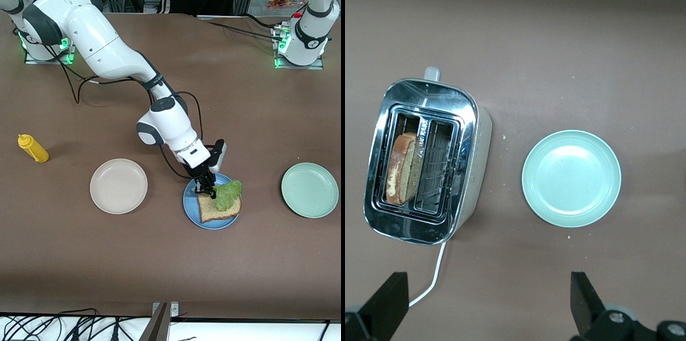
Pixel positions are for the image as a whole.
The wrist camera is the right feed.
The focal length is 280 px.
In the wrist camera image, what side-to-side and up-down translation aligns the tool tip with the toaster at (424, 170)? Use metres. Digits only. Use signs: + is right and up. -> [-0.122, 0.043]
